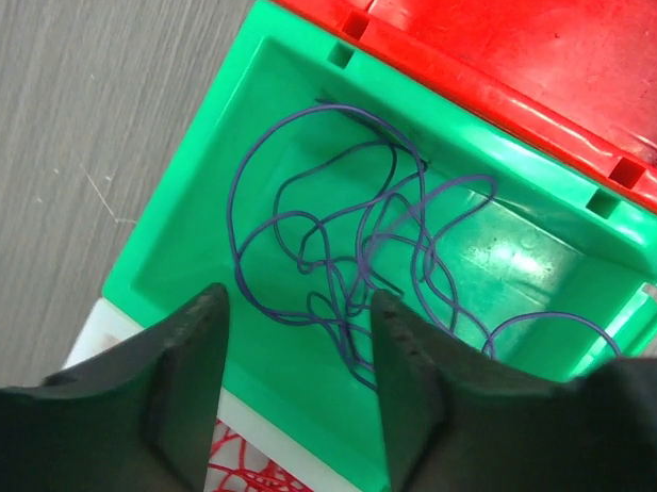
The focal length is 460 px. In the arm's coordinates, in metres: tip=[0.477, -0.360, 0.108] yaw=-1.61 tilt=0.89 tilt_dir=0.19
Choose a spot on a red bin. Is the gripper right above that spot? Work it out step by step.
Red bin: at (605, 66)
Going straight down, the gripper lands at: (341, 274)
Error right in the image ≈ 0.113 m
Error up in the image ≈ 0.091 m
Image right, in the arm's axes = (cos(yaw), sin(yaw)) = (cos(-1.61), sin(-1.61)) = (-0.039, -0.999)
Image up, in the arm's axes = (-sin(yaw), cos(yaw)) = (0.999, -0.039)
Move = error right × image right + error up × image up = 0.113 × (-0.039, -0.999) + 0.091 × (0.999, -0.039) = (0.087, -0.116) m
New position = tip + move = (0.477, -0.360) + (0.087, -0.116) = (0.564, -0.476) m
Distance to move = √(0.087² + (-0.116)²) = 0.145 m
Lined up (within 0.02 m)? 0.145 ≥ 0.02, so no
